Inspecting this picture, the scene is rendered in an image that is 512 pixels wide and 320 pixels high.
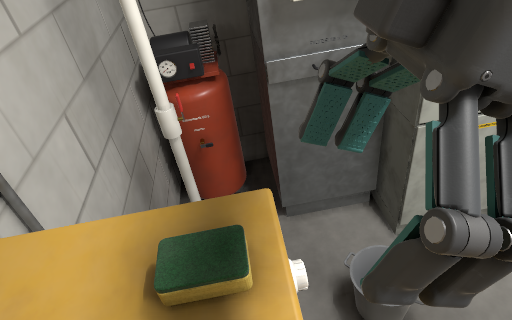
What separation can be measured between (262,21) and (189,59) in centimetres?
36.6

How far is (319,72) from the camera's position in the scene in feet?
0.757

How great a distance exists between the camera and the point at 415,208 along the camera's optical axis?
1532 millimetres

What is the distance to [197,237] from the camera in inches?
14.81

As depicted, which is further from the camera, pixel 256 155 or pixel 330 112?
pixel 256 155

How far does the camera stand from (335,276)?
1.530m

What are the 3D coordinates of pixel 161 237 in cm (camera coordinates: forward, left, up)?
(42.5, 11.7, -9.6)

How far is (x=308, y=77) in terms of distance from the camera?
1.338 meters

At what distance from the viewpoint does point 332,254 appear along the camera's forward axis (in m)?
1.620

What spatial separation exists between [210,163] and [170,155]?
1.392 ft

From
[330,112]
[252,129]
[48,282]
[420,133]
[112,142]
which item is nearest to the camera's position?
[330,112]

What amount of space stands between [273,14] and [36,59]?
731 mm

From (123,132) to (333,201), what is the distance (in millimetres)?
1087

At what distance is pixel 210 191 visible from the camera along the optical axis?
1.820 metres

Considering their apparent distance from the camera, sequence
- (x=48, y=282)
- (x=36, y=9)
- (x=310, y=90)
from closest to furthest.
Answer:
(x=48, y=282) < (x=36, y=9) < (x=310, y=90)

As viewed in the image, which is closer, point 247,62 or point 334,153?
point 334,153

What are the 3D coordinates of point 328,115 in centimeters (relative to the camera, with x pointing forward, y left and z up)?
(23.6, -5.0, 3.0)

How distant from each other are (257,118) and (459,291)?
195.0 cm

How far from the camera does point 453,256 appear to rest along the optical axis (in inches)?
4.81

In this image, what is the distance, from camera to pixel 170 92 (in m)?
1.511

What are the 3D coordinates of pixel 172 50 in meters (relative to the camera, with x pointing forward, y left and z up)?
(1.392, 0.337, 0.442)

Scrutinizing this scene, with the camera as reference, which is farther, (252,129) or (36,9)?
(252,129)

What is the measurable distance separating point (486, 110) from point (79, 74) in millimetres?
1102
